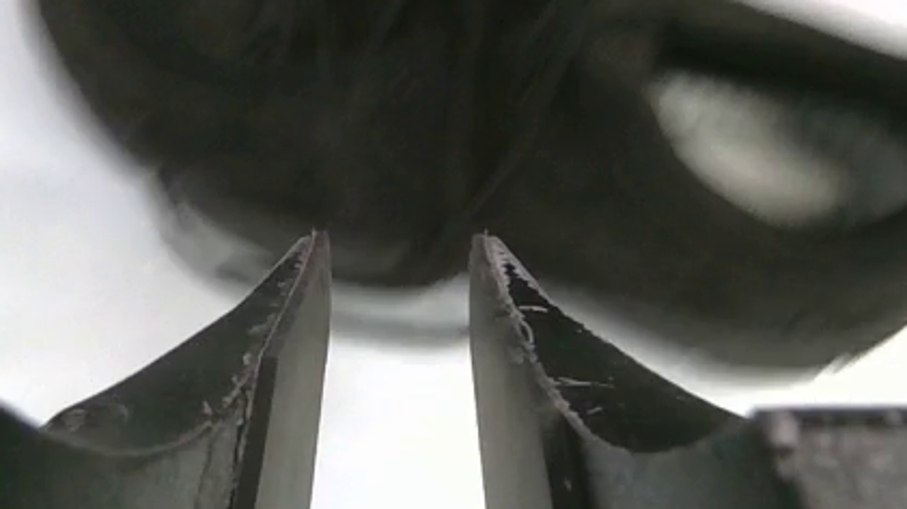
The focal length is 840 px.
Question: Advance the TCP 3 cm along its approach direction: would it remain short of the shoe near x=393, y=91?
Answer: Yes.

